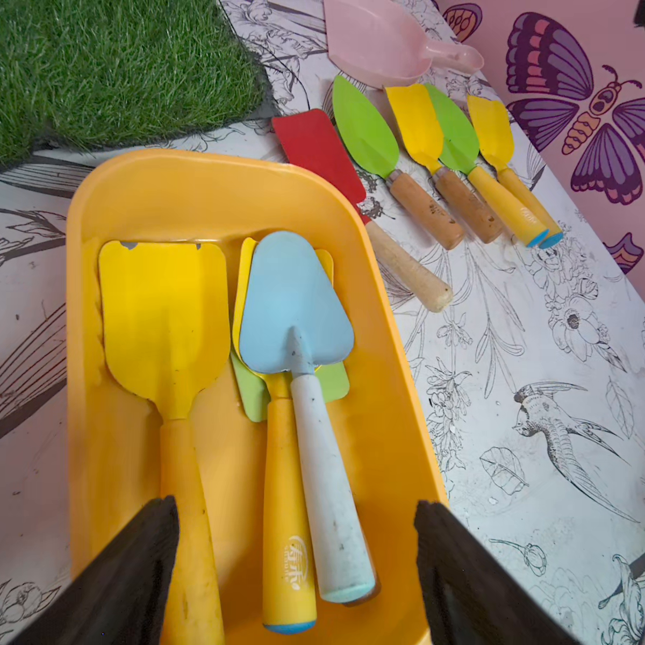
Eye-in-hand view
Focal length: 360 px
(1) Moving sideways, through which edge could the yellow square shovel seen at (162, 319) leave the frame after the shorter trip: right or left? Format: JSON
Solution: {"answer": "left"}
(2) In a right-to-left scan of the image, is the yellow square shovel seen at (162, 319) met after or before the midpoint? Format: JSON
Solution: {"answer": "after"}
